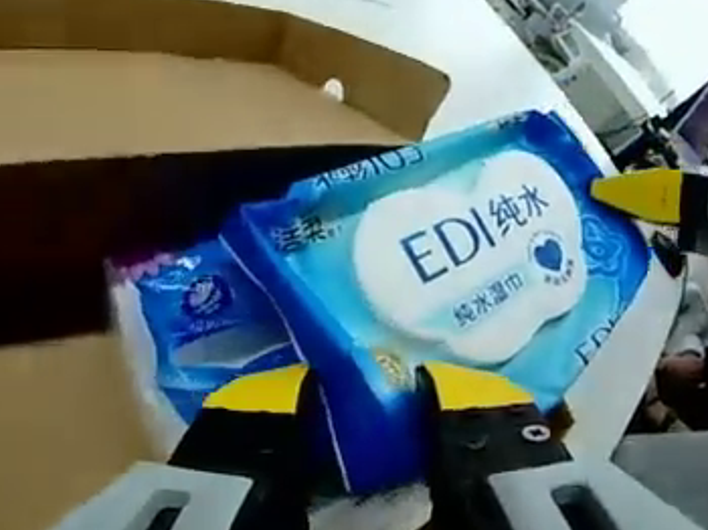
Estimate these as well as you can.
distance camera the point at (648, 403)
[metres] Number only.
0.680
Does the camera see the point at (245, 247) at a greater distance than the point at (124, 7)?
No
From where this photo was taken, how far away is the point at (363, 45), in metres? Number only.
0.219
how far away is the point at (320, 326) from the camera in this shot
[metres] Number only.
0.118
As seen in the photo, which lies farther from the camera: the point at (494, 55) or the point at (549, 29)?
point at (549, 29)
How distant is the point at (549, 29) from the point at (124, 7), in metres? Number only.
4.662
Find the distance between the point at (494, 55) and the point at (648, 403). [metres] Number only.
0.733
